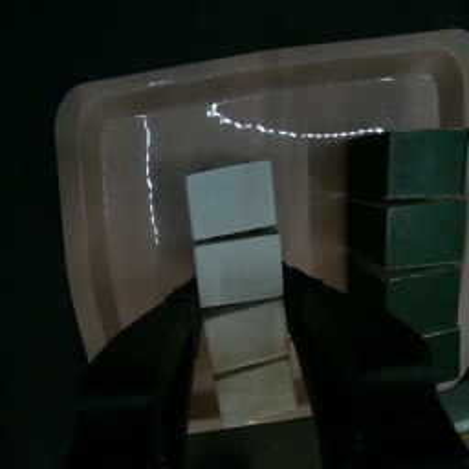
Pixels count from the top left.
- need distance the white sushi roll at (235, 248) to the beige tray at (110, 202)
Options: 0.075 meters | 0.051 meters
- 0.075 meters
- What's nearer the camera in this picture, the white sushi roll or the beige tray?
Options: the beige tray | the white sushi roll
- the white sushi roll
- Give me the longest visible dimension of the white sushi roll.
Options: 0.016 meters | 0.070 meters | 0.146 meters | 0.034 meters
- 0.034 meters
